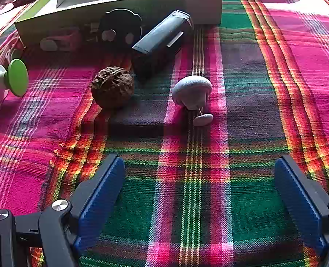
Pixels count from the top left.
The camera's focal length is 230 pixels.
point [288, 227] range from camera (millimetres): 94
nearer item, the white mushroom-shaped knob near [192, 90] vs the green-and-white spool near [8, 77]: white mushroom-shaped knob
nearer item, point [123, 42] vs point [212, 107]: point [212, 107]
the walnut near [112, 86] observed depth (millimetres): 141
